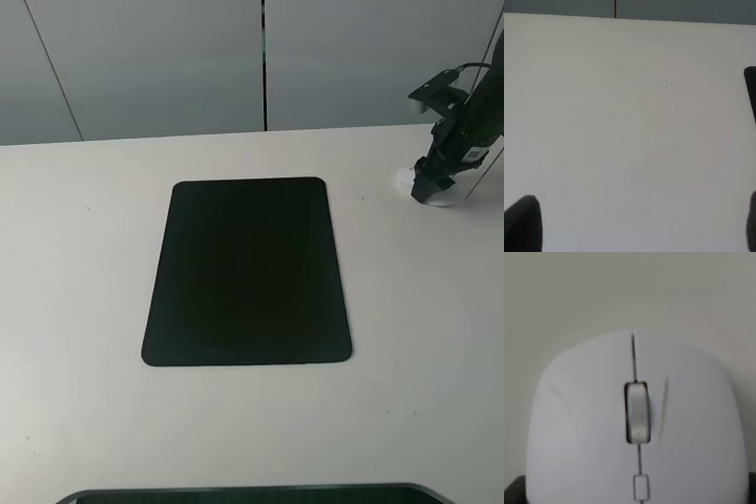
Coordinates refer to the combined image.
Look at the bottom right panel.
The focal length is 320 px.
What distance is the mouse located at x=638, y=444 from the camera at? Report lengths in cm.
The camera is 8.3 centimeters from the mouse located at x=638, y=444.
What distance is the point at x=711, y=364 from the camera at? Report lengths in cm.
The camera is 9.4 centimeters from the point at x=711, y=364.
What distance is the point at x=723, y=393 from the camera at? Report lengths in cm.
The camera is 9.2 centimeters from the point at x=723, y=393.
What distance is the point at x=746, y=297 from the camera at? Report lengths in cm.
The camera is 10.6 centimeters from the point at x=746, y=297.
